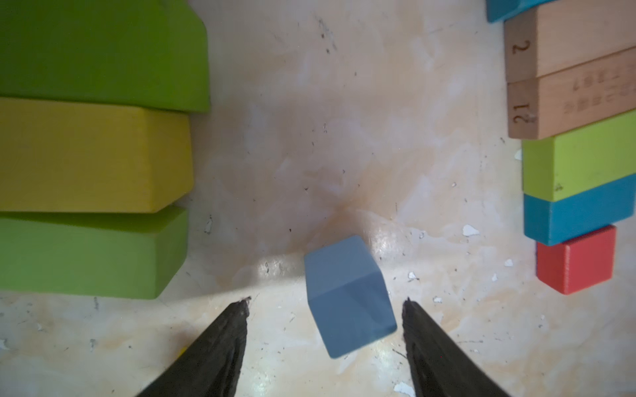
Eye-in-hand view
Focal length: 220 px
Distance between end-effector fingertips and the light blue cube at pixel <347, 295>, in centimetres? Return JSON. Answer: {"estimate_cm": 2.0}
